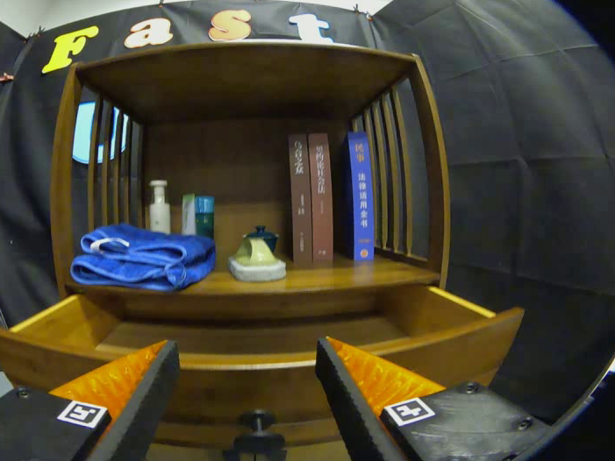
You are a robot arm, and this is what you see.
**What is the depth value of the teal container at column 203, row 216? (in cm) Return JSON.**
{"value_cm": 54.1}

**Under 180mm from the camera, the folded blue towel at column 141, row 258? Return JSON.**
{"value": false}

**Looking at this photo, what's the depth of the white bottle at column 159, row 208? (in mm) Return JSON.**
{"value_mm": 519}

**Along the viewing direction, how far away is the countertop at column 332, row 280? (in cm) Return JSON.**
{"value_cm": 38.9}

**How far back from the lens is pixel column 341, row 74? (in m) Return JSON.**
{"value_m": 0.426}

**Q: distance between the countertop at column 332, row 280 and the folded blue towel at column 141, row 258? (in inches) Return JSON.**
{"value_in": 10.1}

